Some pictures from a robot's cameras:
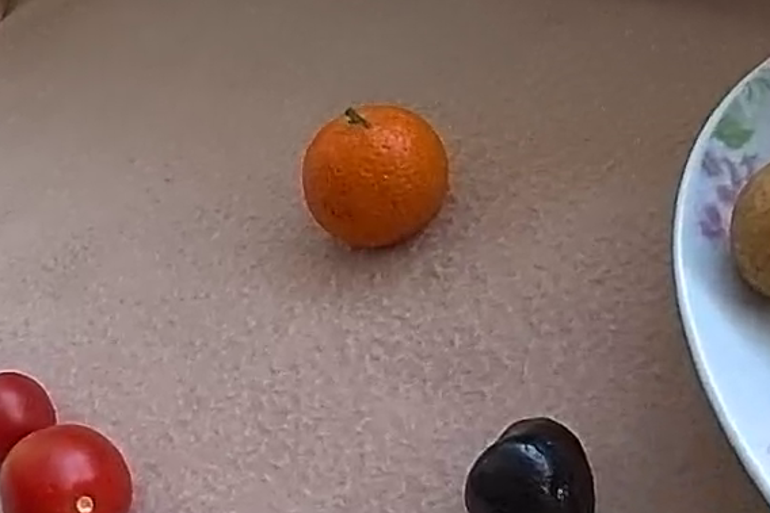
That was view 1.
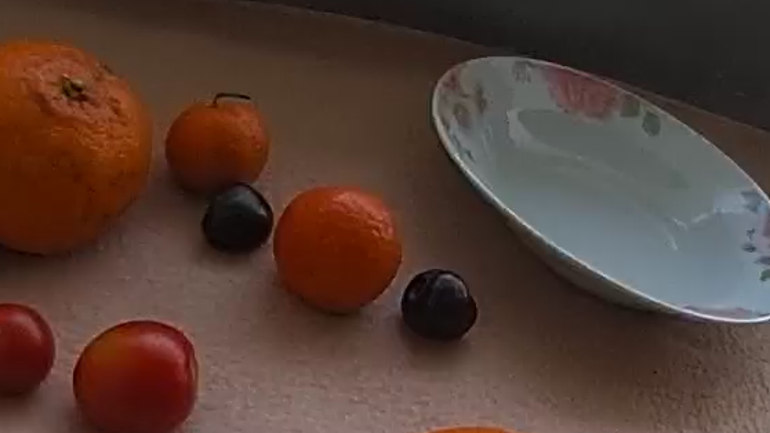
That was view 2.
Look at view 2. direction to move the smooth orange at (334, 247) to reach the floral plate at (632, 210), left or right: right
